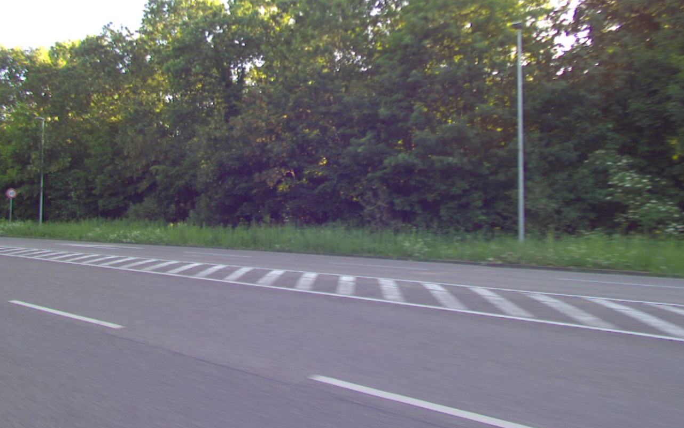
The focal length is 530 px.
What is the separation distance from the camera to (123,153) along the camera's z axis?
1479 inches

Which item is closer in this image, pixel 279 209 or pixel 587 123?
pixel 587 123

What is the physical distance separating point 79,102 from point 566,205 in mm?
37569

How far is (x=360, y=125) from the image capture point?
2570 cm

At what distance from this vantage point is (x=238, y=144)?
30.3 metres

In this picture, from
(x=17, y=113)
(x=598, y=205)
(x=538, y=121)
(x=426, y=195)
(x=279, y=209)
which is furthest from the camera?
(x=17, y=113)

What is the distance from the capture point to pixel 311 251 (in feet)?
66.1

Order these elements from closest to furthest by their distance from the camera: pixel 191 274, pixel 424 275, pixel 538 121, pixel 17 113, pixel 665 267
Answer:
pixel 191 274 → pixel 424 275 → pixel 665 267 → pixel 538 121 → pixel 17 113

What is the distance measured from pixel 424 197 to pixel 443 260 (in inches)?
255

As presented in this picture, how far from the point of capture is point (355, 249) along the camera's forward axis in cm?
1952

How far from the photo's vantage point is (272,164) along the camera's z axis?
26982 mm

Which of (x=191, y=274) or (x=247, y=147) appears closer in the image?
(x=191, y=274)

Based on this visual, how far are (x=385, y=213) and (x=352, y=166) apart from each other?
2.56m

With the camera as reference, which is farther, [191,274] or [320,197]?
[320,197]

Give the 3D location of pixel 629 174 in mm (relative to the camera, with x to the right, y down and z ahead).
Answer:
(11186, -1541, 22042)

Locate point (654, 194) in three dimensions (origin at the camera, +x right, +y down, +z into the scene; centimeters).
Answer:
(1242, -80, 2262)

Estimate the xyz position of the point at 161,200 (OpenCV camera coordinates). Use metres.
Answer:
(-13.91, -0.99, 39.94)

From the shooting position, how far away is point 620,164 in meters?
22.5

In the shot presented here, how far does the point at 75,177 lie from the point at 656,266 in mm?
38852

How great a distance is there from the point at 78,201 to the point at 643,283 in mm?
38444

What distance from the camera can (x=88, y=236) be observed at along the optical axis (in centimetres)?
2682

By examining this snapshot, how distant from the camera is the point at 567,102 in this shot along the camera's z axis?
80.5 feet

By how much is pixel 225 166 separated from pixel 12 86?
2688 centimetres
